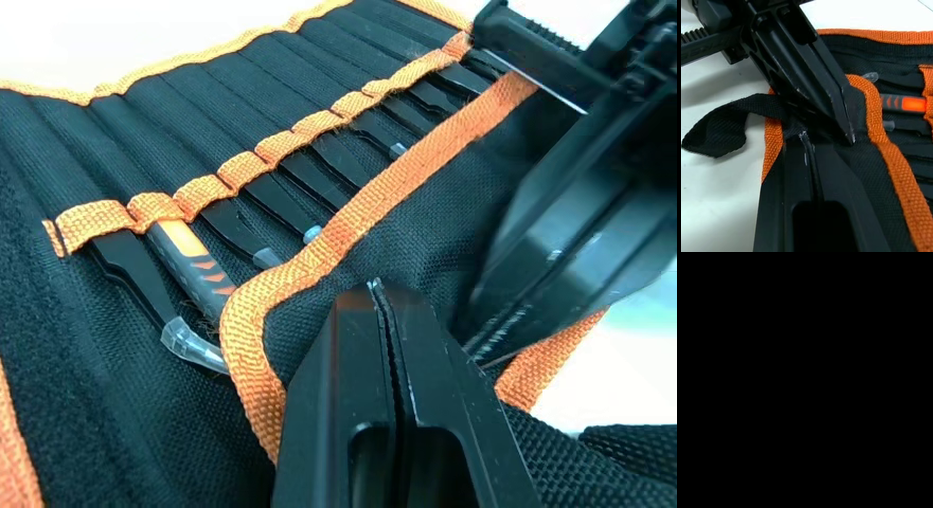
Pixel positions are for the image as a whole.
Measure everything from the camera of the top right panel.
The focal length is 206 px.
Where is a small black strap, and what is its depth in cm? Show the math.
Pixel: (720, 131)
Edge pixels: (689, 151), (778, 98)
Apparent size = sqrt((778 - 689)^2 + (151 - 98)^2) = 104 px
True size: about 5.0 cm
Distance = focal length * true size / apparent size = 206 * 5.0 / 104 = 9.9 cm
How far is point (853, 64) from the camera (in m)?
0.13
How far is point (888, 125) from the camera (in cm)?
11.3
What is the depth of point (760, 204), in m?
0.06
